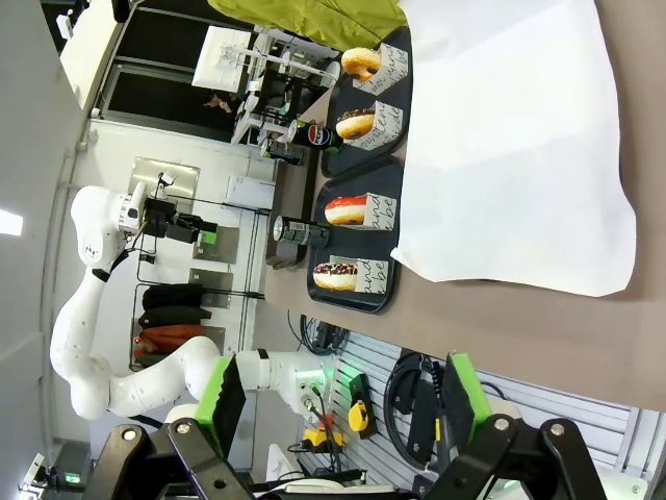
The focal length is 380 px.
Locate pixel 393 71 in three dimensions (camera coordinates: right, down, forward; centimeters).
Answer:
(11.3, -32.3, 58.5)

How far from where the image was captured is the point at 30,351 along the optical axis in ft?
9.913

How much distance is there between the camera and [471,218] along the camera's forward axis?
0.404 m

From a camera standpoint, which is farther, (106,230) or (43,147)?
(43,147)

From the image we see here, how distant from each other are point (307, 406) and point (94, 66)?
4.322 m

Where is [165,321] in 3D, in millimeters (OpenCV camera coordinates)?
(-1781, 656, 3904)

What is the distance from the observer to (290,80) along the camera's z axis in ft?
9.528

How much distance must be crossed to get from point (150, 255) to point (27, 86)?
7.645 feet

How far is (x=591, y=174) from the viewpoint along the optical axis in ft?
0.880

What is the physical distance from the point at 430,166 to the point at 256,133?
3709 mm

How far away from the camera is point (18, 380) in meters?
2.685

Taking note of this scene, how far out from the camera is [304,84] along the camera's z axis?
9.670 ft

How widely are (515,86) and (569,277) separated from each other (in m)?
0.219

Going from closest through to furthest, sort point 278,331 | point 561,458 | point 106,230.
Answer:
point 561,458, point 106,230, point 278,331

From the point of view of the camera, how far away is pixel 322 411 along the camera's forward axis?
100.5cm

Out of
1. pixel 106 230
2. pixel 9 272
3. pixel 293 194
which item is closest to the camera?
pixel 106 230

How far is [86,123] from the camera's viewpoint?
12.018ft

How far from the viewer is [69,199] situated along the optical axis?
362.0cm

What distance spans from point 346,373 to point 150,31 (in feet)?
16.046

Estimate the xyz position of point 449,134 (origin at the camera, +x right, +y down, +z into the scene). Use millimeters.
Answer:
(151, -157, 437)

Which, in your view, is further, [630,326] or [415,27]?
[415,27]

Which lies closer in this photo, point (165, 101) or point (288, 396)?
point (288, 396)

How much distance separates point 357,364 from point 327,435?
20.9 centimetres
